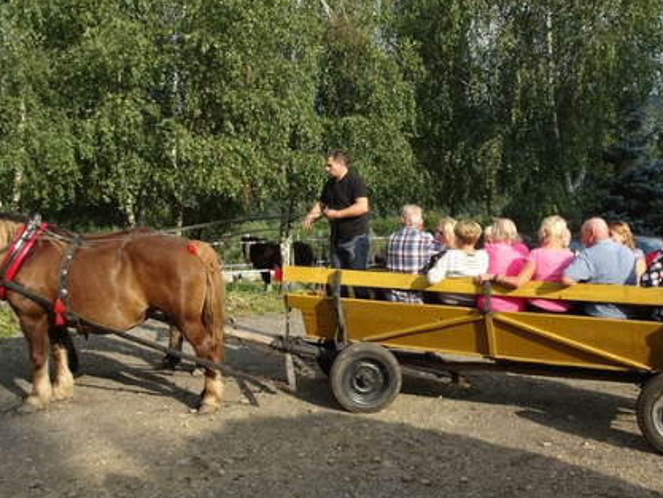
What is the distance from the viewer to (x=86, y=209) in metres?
13.2

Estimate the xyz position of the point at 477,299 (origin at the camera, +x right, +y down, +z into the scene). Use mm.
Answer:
(992, 345, 5093)

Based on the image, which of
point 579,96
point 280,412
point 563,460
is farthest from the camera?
point 579,96

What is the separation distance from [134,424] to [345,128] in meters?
9.22

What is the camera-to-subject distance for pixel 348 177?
20.7 feet

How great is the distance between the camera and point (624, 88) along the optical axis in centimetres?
1580

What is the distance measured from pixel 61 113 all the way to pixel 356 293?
6599 millimetres

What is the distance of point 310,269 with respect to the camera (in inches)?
216

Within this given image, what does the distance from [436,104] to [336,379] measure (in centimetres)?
1198

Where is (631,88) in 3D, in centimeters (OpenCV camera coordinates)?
(635, -340, 1588)

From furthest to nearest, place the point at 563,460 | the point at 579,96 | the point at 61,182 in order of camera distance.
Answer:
the point at 579,96, the point at 61,182, the point at 563,460

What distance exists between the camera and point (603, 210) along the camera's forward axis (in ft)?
59.1

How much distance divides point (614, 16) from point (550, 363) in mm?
12538

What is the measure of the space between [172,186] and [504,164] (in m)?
8.05

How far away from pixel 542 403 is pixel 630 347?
1.28 m

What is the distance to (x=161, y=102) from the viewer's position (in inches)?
459

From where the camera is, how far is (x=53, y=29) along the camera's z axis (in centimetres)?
1126

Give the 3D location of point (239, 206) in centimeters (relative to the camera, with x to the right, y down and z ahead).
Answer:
(-178, -83, 1421)

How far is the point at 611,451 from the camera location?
4793mm

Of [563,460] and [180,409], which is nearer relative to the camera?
[563,460]

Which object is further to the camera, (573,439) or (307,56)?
(307,56)

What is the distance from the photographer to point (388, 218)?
66.5 ft

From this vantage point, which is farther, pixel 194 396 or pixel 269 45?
pixel 269 45
